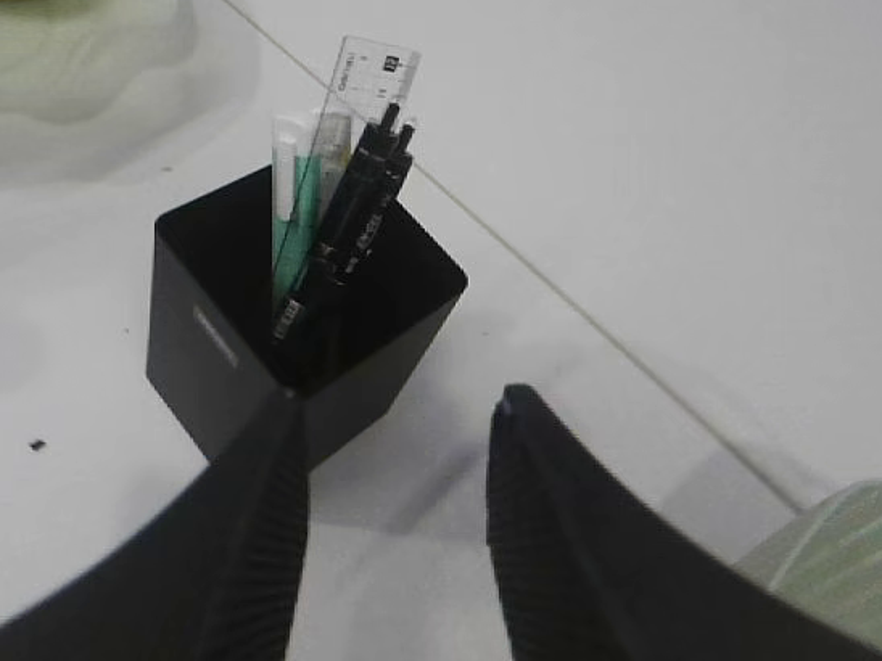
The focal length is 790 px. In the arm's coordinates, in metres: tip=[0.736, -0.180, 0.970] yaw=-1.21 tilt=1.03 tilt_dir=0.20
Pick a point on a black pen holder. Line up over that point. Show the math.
Black pen holder: at (214, 362)
Spot straight below the gripper: (238, 613)
Gap right in the image ≈ -0.022 m
Gap up in the image ≈ 0.061 m
Image right, in the arm's axes = (cos(yaw), sin(yaw)) = (cos(-1.21), sin(-1.21)) = (0.353, -0.936)
Image up, in the arm's axes = (-sin(yaw), cos(yaw)) = (0.936, 0.353)
Move = gap right * image right + gap up * image up = -0.022 * (0.353, -0.936) + 0.061 * (0.936, 0.353) = (0.049, 0.042) m
Goal = tip + move = (0.736, -0.180) + (0.049, 0.042) = (0.785, -0.138) m
Distance to move = sqrt(0.049^2 + 0.042^2) = 0.065 m
Lined up before moving (within 0.02 m)? 0.065 >= 0.02, so no
